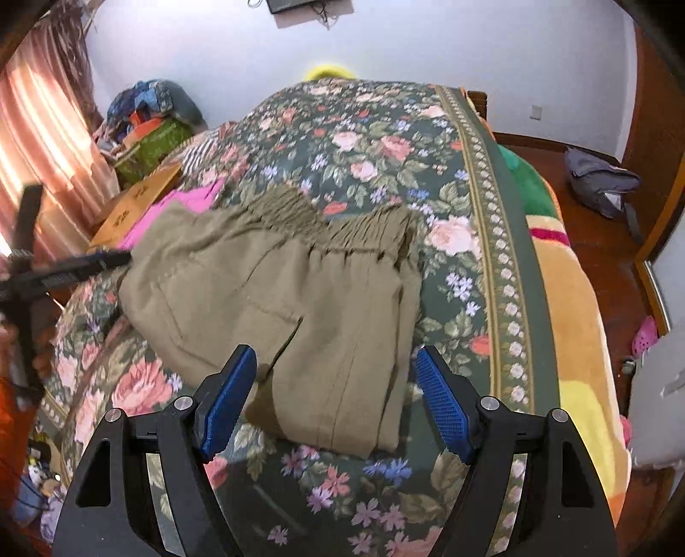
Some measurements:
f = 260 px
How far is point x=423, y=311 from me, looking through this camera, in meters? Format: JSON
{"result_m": 0.204}
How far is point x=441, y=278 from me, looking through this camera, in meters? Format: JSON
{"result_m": 0.222}
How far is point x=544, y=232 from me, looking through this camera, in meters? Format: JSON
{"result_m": 0.246}
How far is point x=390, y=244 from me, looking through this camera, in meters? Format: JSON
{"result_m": 0.177}
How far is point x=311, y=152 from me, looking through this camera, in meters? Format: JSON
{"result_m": 0.334}
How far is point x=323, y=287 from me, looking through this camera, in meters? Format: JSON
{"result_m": 0.167}
